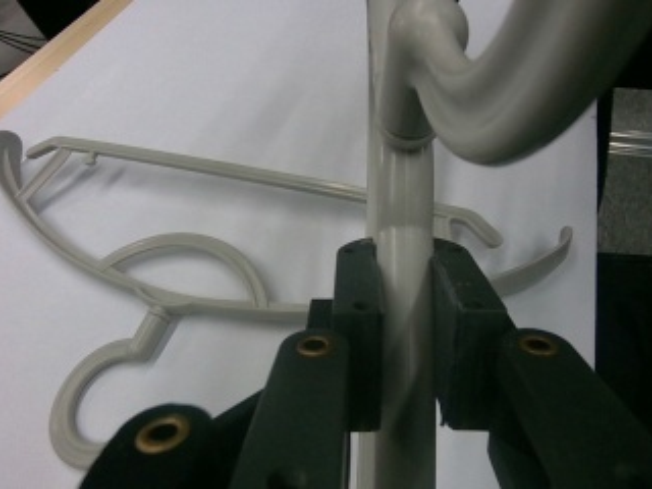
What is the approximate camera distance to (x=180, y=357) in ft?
0.822

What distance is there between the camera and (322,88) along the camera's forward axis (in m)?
0.378

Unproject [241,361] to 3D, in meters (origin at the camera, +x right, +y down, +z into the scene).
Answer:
(-0.045, 0.063, 0.243)

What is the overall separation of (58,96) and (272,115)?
0.719 ft

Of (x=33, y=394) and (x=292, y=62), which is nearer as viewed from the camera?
(x=33, y=394)

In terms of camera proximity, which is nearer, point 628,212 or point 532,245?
point 532,245

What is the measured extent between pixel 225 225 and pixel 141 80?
215mm

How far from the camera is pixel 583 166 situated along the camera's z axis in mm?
284

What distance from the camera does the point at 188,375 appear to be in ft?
0.800

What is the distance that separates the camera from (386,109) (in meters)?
0.095

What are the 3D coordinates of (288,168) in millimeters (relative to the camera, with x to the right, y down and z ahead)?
(-27, -56, 327)

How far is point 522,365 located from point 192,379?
0.211 metres

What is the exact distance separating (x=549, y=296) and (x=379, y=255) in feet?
0.569

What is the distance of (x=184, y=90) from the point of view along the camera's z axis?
0.407m

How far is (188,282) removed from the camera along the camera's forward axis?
28.0cm

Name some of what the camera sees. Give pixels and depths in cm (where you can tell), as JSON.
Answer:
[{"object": "smooth round-section bar", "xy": [402, 245], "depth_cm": 9.9}, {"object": "flat hanger", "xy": [186, 296]}]

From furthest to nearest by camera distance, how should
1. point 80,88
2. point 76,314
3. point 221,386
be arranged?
point 80,88 > point 76,314 > point 221,386

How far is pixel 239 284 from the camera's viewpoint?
0.274 meters
